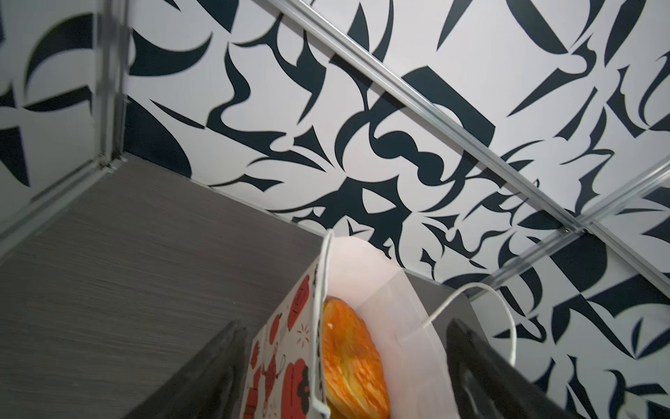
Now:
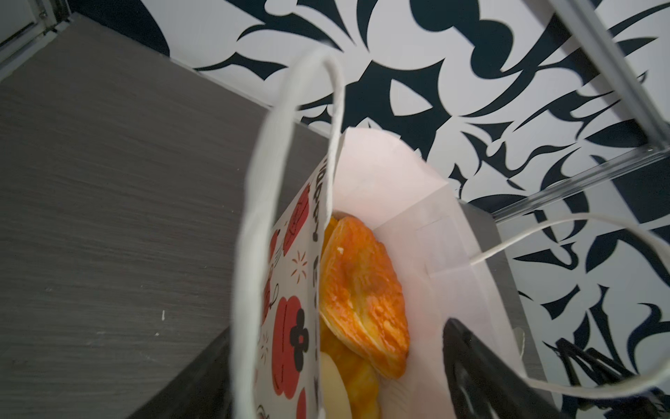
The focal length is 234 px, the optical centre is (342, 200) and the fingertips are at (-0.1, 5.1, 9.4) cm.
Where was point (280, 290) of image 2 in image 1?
[287, 359]
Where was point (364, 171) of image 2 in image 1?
[343, 263]
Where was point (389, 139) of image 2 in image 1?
[359, 242]
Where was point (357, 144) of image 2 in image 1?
[337, 246]
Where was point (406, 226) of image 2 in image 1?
[378, 304]
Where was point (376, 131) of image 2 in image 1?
[350, 238]
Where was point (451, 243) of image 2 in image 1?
[409, 313]
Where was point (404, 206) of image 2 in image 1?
[375, 289]
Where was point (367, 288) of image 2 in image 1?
[351, 353]
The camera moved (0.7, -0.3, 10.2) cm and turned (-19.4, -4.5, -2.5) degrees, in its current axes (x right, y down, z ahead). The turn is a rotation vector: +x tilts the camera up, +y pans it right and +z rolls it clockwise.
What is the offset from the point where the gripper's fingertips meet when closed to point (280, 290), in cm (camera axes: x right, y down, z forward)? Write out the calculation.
In image 1: (287, 359)
Lens distortion: small, but non-square pixels can throw off triangulation
Depth ≈ 17.5 cm
Right of the camera ≈ -4.7 cm
Down from the camera ≈ 6.3 cm
From the fingertips = (right, down, depth) - fingertips = (-4.7, 6.3, 17.5) - (-0.1, 5.1, 9.4) = (-4.6, 1.2, 8.1) cm
Between the fingers? no
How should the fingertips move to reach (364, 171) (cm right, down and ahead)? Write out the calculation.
In image 1: (343, 263)
Lens distortion: small, but non-square pixels can throw off triangulation
Depth ≈ 20.9 cm
Right of the camera = (x - centre x) · depth / focal length = (364 - 342) · 20.9 / 234 = 2.0 cm
Down from the camera = (y - centre y) · depth / focal length = (171 - 200) · 20.9 / 234 = -2.6 cm
From the fingertips = (right, down, depth) - fingertips = (2.0, -2.6, 20.9) - (-0.1, 5.1, 9.4) = (2.1, -7.7, 11.5) cm
Between the fingers? no
